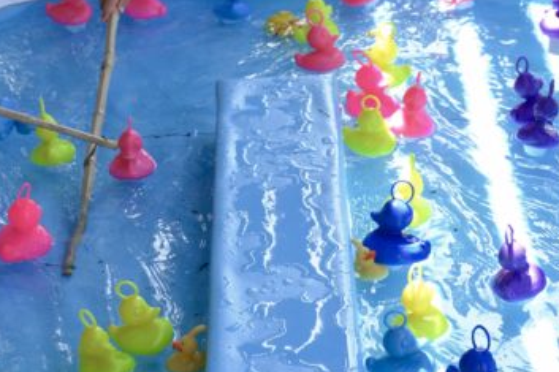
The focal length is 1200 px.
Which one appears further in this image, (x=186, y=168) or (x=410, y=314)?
(x=186, y=168)

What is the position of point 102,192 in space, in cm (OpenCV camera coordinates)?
(-20, 1, 136)

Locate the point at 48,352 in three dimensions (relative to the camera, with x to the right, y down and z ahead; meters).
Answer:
(-0.22, 0.16, 1.16)

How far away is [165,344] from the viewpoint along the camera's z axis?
45.5 inches

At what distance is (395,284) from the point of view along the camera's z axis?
125 centimetres

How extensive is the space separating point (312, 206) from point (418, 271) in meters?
0.13

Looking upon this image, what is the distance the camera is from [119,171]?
54.0 inches

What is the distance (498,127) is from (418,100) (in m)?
0.10

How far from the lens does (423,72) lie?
60.1 inches

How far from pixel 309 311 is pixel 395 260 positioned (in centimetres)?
14

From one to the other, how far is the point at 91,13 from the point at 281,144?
0.41m

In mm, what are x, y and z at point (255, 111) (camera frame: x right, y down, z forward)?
(-28, -88, 1415)

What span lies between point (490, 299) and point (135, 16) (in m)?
0.66

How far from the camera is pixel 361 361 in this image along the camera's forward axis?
111cm

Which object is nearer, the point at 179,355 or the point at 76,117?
the point at 179,355

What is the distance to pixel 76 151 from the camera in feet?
4.67

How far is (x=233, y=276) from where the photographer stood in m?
1.20

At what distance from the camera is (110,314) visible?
47.3 inches

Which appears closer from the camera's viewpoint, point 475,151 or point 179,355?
point 179,355

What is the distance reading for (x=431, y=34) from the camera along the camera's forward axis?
5.22ft

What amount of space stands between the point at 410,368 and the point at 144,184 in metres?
0.40
